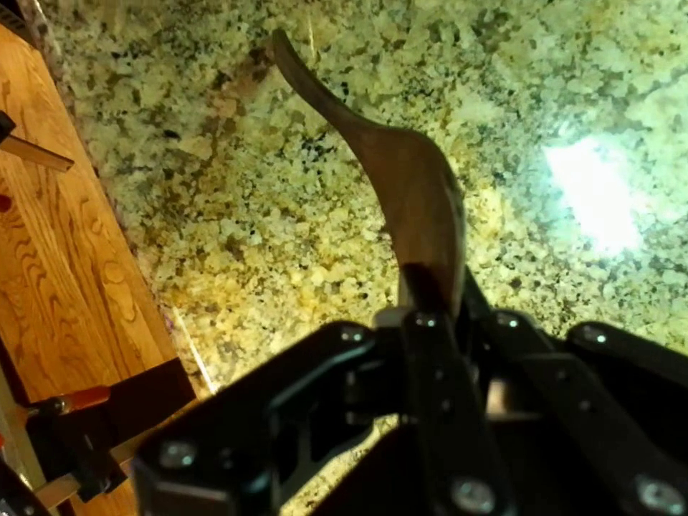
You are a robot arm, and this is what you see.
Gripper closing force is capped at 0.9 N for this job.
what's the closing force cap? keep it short 0.9 N
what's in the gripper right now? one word Utensil
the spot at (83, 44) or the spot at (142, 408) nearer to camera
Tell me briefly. the spot at (83, 44)
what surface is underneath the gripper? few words A speckled stone countertop
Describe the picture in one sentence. A black robotic gripper holds a curved brown utensil above a speckled stone countertop, with a wood floor and some other items visible at the left.
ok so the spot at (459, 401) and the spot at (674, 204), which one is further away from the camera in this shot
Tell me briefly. the spot at (674, 204)
